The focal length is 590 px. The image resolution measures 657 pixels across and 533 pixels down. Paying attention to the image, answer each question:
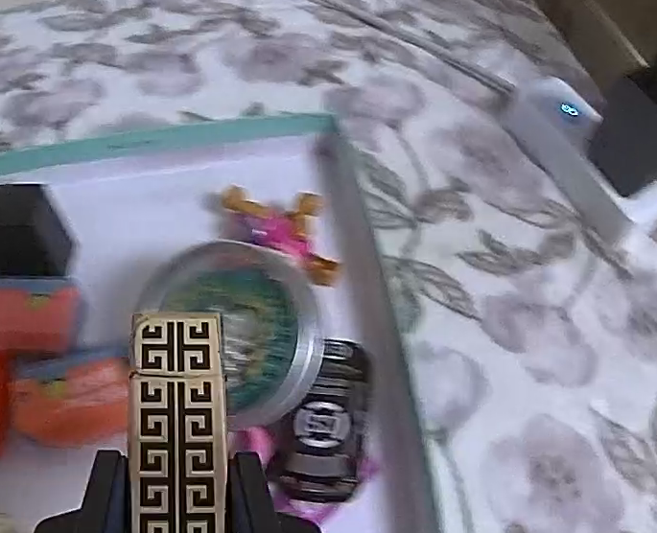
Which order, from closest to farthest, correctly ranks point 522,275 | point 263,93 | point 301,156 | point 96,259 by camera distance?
point 96,259, point 522,275, point 301,156, point 263,93

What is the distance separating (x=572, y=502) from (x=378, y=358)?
118mm

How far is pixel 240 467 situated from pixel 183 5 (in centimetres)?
41.9

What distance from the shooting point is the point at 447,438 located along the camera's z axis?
25.8cm

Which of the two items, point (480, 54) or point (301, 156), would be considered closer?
point (301, 156)

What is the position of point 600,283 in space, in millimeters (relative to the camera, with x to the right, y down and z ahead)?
(160, 7, 317)

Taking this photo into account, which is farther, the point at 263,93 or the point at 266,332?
the point at 263,93

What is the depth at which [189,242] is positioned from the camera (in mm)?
301

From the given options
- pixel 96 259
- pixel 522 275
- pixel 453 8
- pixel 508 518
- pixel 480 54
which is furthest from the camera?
pixel 453 8

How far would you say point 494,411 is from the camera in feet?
0.878

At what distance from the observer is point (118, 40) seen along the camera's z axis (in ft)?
1.324

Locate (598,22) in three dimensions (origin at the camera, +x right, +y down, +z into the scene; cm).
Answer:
(27.0, -22.9, 49.0)

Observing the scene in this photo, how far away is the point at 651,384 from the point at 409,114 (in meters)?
0.219

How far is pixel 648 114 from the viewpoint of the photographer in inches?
10.79

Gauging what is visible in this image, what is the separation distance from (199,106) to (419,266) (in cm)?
17.3

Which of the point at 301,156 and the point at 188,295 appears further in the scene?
the point at 301,156

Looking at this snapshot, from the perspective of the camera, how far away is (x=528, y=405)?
0.271m

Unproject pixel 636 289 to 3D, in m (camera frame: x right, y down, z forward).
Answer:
(0.185, 0.010, 0.317)

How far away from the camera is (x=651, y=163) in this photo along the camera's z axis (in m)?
0.290

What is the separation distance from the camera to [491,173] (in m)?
0.353

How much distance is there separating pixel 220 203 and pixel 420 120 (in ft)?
0.478

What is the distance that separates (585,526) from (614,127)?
8.07 inches

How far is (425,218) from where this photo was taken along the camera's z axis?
1.078 feet
